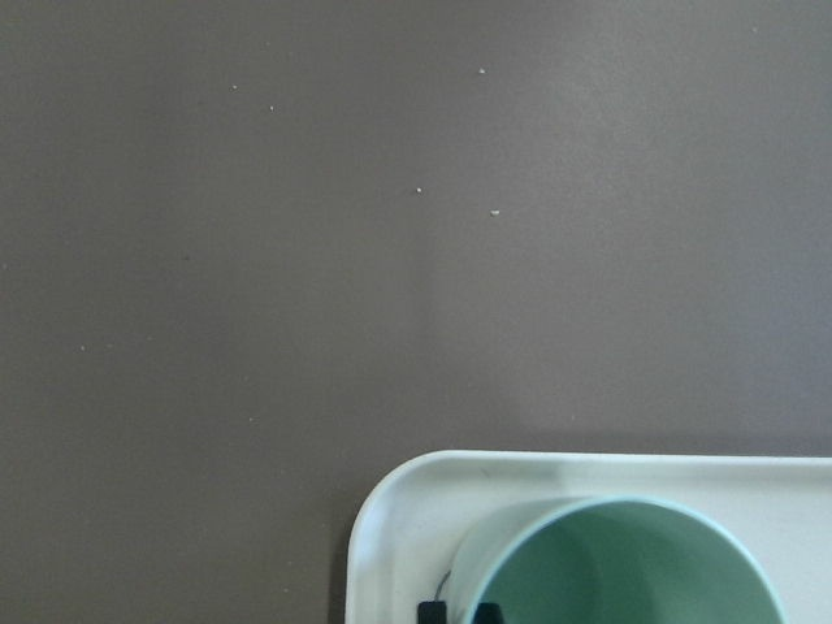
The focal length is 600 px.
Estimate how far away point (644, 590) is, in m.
0.20
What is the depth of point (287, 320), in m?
0.23
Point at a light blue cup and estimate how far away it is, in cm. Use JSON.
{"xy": [628, 559], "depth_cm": 20.5}
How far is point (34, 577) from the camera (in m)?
0.20
